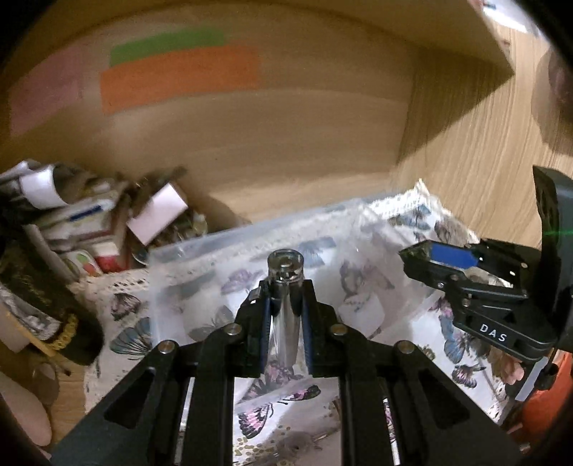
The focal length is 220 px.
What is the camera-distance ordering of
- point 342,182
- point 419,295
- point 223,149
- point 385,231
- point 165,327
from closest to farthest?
1. point 165,327
2. point 419,295
3. point 223,149
4. point 385,231
5. point 342,182

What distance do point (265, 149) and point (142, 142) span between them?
0.175 meters

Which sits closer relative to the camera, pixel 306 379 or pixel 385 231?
pixel 306 379

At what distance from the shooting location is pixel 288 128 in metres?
0.301

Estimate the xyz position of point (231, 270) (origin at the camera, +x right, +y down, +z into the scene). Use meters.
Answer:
(-0.069, 0.049, 0.266)

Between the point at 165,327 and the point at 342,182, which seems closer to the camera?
the point at 165,327

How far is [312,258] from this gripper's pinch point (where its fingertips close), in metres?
0.165

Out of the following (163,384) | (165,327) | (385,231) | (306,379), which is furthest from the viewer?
(385,231)

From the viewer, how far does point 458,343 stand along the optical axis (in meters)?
0.183

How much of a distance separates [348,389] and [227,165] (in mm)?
301

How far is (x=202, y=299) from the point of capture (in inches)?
9.10

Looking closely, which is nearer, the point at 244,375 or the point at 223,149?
the point at 244,375

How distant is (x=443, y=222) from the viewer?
0.349 metres

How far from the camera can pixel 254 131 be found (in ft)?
0.924

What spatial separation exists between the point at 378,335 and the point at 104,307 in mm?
318

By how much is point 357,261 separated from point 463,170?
263mm

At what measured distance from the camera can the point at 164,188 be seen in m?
0.209

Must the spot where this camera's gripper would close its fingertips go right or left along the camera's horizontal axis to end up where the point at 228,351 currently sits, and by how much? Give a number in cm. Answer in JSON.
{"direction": "left", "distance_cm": 2.1}

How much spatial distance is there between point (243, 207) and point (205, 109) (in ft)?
0.546

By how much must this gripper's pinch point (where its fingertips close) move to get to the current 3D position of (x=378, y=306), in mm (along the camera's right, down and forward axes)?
(87, 37, 58)

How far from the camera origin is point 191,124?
9.36 inches

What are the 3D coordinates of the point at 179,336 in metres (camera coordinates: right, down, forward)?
(-0.111, 0.108, 0.190)

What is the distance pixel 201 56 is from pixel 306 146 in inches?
8.30

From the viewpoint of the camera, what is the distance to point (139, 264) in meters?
0.216

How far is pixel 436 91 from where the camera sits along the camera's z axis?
0.909 feet

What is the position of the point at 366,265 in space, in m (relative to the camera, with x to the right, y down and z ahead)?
(0.108, 0.046, 0.284)

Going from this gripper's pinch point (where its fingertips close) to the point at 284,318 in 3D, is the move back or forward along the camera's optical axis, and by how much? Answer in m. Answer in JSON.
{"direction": "back", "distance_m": 0.023}
